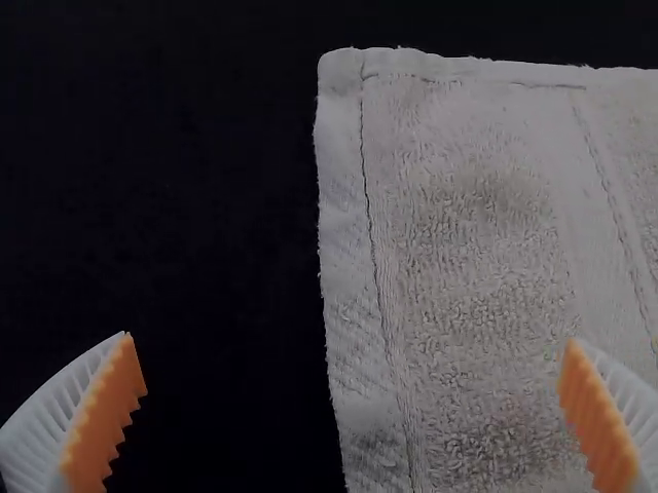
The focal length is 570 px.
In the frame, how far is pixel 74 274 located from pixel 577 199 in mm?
137

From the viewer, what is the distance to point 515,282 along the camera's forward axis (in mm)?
135

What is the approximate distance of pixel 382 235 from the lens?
138 millimetres

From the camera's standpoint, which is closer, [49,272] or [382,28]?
[49,272]

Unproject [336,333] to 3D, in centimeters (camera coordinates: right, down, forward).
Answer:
(-0.4, 1.7, 12.8)

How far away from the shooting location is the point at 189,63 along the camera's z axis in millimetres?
161

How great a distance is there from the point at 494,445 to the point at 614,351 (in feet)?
0.131

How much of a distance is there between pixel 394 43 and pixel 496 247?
74 mm

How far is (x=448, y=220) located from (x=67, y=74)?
0.435 feet

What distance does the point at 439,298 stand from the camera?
0.435 ft

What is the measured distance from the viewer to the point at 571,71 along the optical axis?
0.550ft

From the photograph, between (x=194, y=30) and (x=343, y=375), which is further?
(x=194, y=30)

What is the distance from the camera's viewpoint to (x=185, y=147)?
0.485 feet

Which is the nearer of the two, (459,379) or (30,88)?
(459,379)

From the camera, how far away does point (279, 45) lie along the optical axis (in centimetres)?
16.5

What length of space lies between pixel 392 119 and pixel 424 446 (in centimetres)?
8.7

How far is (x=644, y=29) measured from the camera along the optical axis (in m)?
0.185

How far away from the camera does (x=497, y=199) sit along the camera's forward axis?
144 mm

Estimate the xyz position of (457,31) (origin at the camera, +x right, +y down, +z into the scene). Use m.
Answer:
(0.034, -0.075, 0.172)

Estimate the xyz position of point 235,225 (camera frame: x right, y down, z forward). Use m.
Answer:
(-0.029, -0.008, 0.139)

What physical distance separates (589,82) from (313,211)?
4.07 inches
